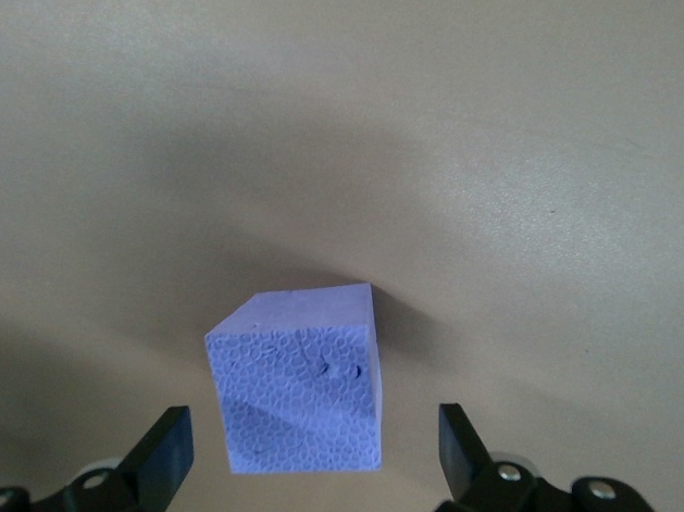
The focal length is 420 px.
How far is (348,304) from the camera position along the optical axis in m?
0.17

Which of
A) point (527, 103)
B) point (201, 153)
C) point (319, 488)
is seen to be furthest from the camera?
point (319, 488)

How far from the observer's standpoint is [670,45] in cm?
17.1

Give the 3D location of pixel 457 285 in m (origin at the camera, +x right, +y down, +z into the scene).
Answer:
(0.055, 0.014, 0.200)

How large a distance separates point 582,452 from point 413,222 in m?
0.14

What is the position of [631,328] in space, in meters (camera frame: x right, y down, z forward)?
(0.135, 0.034, 0.194)

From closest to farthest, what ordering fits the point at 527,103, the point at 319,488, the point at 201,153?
1. the point at 527,103
2. the point at 201,153
3. the point at 319,488

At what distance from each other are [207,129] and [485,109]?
12.8cm

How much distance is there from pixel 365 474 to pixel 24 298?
209mm

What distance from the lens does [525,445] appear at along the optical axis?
8.32 inches

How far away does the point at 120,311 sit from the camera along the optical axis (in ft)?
0.73

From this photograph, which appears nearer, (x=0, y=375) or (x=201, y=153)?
(x=201, y=153)

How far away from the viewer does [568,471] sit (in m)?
0.21

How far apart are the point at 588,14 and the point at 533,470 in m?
0.21

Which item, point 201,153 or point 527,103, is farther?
point 201,153

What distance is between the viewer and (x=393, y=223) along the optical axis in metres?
0.20

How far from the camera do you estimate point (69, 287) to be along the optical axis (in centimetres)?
22.4

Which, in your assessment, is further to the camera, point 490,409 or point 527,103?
point 490,409

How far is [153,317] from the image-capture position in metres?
0.22

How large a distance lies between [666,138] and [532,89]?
60 mm

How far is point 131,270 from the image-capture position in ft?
0.72

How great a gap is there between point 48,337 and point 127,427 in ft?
0.22

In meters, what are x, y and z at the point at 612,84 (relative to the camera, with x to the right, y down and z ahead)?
(0.115, -0.073, 0.176)
